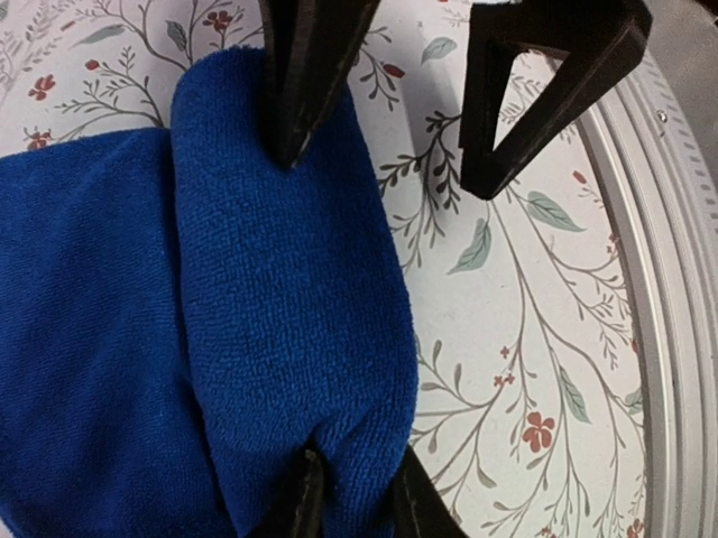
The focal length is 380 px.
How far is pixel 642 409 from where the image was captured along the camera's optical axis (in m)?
0.137

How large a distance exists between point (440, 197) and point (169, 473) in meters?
0.136

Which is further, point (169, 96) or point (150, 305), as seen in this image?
point (169, 96)

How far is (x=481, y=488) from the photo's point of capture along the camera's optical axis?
0.118 m

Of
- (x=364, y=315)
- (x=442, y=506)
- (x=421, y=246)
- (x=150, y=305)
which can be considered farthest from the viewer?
(x=421, y=246)

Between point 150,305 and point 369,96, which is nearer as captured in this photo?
point 150,305

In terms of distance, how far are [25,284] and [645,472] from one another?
0.272 metres

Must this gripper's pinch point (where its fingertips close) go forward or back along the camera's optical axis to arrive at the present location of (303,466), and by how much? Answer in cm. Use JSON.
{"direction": "back", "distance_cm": 1.7}

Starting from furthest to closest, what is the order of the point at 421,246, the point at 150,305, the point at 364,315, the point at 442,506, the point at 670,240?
1. the point at 670,240
2. the point at 421,246
3. the point at 150,305
4. the point at 364,315
5. the point at 442,506

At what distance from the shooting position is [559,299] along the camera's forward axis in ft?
0.471

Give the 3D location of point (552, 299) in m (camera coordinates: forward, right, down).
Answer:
(0.143, 0.081, 0.015)

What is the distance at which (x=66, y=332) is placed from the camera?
98mm

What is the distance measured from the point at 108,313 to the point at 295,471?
0.076 m

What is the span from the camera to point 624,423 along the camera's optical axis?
0.134 meters

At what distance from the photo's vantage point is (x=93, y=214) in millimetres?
107

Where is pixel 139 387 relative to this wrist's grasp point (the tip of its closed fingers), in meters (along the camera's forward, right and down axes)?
(0.005, -0.066, -0.015)

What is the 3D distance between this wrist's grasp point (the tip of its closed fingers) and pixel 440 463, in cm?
4.2

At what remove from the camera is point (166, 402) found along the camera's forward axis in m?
0.099

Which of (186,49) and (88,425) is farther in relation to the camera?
(186,49)

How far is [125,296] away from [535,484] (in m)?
0.162

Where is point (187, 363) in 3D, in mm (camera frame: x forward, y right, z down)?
(104, -50, 30)

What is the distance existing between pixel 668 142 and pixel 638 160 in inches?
2.05

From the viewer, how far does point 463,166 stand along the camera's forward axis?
0.420ft

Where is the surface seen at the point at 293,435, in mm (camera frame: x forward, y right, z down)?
(80, -14, 39)

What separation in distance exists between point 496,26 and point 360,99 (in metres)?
0.065

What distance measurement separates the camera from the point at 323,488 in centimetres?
7.9

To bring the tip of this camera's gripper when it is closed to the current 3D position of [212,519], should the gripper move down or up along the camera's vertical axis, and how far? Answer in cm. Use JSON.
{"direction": "down", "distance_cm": 2.5}
